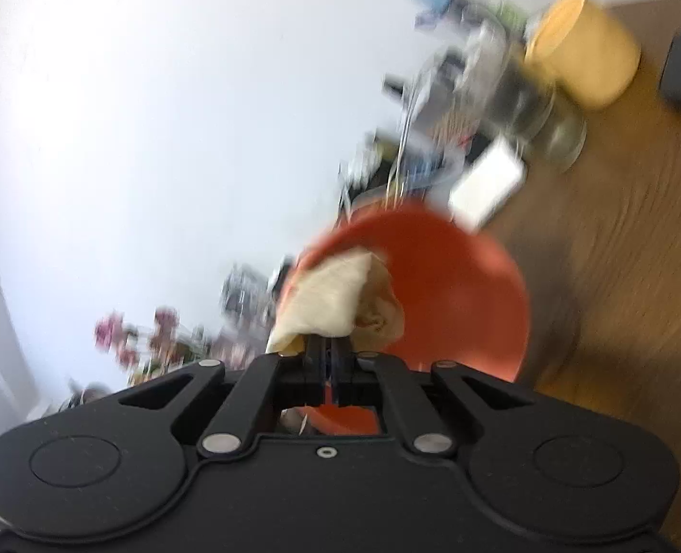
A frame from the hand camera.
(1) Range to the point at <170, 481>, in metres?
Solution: 0.045 metres.
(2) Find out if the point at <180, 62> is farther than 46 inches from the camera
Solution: No.
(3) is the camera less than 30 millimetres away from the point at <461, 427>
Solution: No.
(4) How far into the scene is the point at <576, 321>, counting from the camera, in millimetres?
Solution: 200 millimetres.
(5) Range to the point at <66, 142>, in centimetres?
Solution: 82.3 centimetres.
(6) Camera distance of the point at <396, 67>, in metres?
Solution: 0.605 metres.
